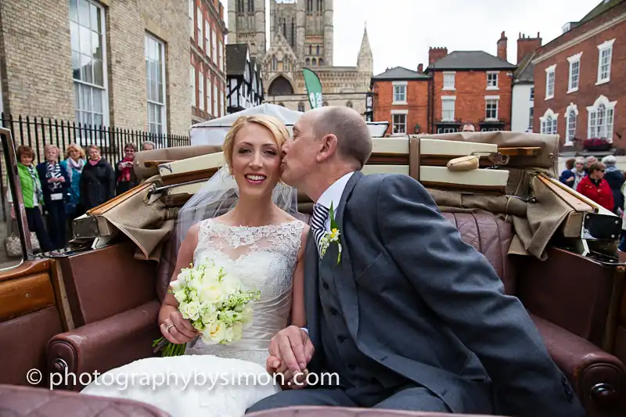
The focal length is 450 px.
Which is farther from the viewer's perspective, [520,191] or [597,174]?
[597,174]

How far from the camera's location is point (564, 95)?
2483 centimetres

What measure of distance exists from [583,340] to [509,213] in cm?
120

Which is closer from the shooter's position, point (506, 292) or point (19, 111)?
point (506, 292)

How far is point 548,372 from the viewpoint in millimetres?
1525

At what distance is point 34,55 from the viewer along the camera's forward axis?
341 inches

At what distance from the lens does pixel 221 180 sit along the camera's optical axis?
302 centimetres

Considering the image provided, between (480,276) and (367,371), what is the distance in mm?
569

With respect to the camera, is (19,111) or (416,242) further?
(19,111)

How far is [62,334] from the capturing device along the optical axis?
223 cm

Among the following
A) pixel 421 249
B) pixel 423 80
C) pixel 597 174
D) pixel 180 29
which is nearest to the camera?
pixel 421 249

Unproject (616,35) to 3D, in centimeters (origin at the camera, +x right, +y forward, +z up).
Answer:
(1360, 2008, 776)

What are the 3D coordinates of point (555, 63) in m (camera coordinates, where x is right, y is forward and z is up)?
(13.77, 25.45, 8.23)

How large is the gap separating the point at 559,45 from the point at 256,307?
28009mm

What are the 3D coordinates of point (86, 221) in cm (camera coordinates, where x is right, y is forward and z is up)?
(-136, 270, -8)

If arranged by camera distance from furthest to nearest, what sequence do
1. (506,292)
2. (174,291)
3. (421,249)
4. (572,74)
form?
(572,74), (506,292), (174,291), (421,249)

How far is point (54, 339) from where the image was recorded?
2184 mm

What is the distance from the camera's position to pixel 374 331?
5.79 feet

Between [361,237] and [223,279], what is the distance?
0.67 meters

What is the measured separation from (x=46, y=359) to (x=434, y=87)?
37.3 m

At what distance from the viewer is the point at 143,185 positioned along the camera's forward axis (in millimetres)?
3281

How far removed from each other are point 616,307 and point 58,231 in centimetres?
763

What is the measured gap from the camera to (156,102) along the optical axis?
1510cm
